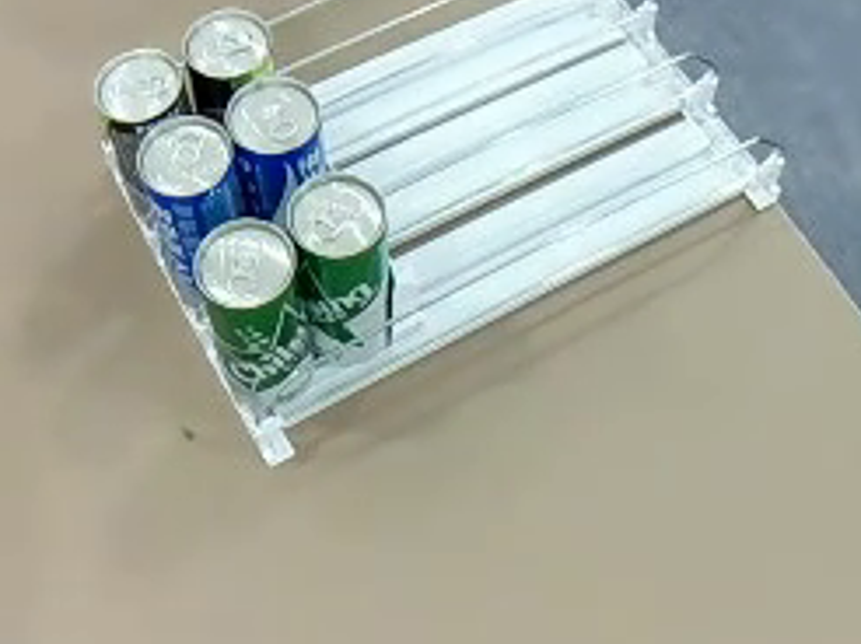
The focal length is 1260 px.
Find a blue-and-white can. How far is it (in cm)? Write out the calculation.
Location: (274, 110)
Opposite edges: (235, 154), (321, 137)
Apparent size = sqrt((321 - 235)**2 + (154 - 137)**2) = 88 px
True size ~ 4.7 cm
Depth = focal length * true size / apparent size = 1260 * 4.7 / 88 = 67.3 cm
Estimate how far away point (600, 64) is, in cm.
86.3
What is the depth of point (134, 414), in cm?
72.5
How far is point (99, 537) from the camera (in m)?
0.691
